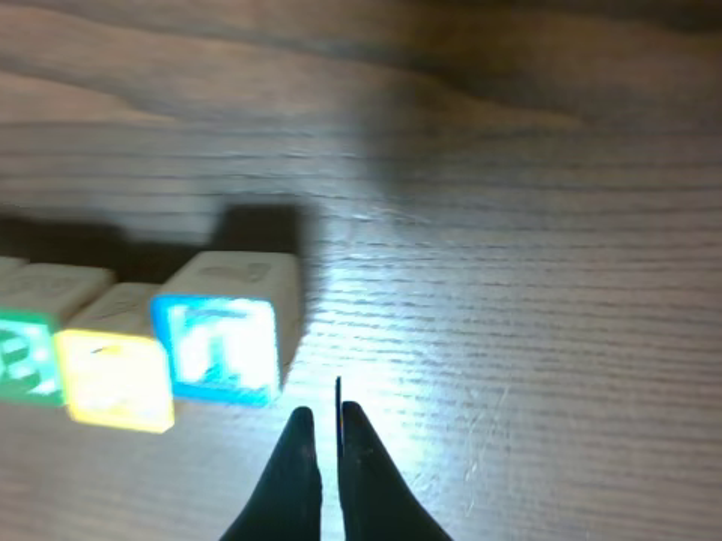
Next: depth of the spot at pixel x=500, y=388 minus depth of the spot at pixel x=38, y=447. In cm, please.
-3.2 cm.
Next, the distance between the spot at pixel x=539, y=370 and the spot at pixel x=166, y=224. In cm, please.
11.6 cm.
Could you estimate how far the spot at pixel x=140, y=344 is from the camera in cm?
11.9 cm.
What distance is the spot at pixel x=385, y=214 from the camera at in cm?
13.2 cm.
